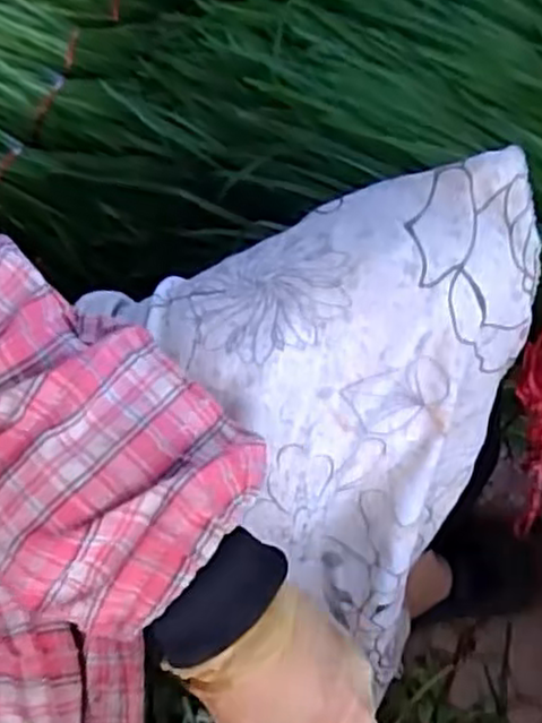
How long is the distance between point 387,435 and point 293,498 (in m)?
0.061

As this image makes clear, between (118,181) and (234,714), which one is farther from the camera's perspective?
(118,181)

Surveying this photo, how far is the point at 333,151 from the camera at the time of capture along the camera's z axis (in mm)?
670

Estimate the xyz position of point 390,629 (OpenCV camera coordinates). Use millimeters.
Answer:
(83, 185, 546)

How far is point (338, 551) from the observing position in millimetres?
537

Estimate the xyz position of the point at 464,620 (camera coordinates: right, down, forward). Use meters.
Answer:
(0.185, 0.249, 0.760)

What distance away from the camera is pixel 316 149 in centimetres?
67.3

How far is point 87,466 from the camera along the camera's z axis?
31.6cm

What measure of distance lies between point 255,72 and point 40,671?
20.91 inches

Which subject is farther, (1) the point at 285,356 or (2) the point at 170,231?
(2) the point at 170,231

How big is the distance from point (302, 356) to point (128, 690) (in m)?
0.176

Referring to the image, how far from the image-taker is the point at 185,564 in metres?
0.306

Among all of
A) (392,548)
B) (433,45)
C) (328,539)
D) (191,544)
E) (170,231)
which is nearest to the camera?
(191,544)

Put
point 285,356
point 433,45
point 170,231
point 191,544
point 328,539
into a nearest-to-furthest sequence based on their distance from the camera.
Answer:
point 191,544 < point 285,356 < point 328,539 < point 170,231 < point 433,45

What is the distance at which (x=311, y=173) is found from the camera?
659 millimetres

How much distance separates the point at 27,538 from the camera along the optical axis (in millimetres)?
309

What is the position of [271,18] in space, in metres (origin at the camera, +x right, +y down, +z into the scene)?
(0.000, -0.296, 0.741)

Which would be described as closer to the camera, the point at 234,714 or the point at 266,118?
the point at 234,714

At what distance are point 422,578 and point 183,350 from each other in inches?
14.85

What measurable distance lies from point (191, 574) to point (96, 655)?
0.096m

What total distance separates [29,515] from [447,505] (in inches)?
11.45

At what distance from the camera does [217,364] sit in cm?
39.7

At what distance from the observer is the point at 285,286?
399 millimetres
